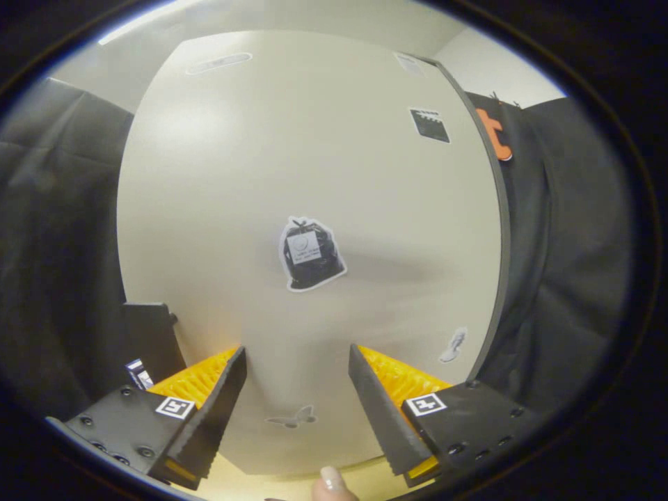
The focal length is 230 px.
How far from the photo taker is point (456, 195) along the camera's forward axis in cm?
18.0

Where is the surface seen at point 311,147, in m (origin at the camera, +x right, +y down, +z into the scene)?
(-0.014, -0.085, 0.149)

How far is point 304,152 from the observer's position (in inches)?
5.81

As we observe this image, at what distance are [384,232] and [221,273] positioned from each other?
118 millimetres

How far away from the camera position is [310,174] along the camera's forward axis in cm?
14.9

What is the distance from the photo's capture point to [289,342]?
14.8 cm

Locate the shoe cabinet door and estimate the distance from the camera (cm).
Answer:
[312,174], 14.9 cm

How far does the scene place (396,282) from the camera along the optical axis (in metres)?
0.17

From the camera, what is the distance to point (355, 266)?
0.16 meters

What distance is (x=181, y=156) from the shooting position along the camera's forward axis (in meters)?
0.13

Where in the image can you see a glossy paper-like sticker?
[309, 254]

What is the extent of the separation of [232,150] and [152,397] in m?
0.17

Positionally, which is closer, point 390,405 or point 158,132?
point 390,405

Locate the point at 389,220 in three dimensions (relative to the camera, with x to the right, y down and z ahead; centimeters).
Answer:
(4.1, -2.5, 16.3)

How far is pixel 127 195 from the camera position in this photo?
116 millimetres

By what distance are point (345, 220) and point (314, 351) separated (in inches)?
4.33

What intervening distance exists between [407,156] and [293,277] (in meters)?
0.14
